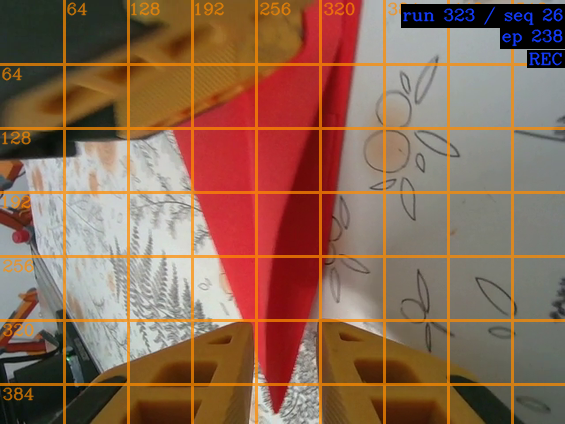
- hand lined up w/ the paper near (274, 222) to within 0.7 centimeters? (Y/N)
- N
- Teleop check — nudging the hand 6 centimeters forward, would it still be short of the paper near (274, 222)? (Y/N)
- N
